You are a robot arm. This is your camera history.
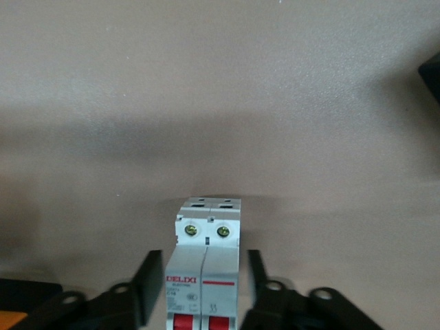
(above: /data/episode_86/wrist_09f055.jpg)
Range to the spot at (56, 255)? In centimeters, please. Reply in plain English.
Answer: Close to 20.6 centimeters.
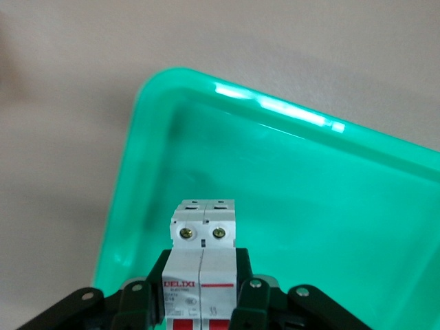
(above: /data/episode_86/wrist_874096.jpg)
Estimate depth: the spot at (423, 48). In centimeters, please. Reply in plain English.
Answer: 21.9 centimeters, roughly.
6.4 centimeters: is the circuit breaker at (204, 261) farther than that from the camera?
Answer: yes
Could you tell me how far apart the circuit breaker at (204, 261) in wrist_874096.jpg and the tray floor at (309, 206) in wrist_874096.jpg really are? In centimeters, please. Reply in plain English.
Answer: approx 14.8 centimeters
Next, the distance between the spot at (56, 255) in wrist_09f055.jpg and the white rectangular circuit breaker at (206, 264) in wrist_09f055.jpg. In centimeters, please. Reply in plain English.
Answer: ~14.4 centimeters
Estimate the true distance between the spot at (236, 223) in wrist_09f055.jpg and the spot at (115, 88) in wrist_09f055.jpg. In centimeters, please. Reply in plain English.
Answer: ~11.8 centimeters
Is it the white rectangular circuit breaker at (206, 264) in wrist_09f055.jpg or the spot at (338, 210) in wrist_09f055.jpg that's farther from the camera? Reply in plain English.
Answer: The farther one is the spot at (338, 210) in wrist_09f055.jpg.
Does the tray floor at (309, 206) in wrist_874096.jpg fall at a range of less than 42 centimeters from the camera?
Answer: yes
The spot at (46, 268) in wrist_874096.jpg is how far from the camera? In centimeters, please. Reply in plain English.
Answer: About 27.9 centimeters.
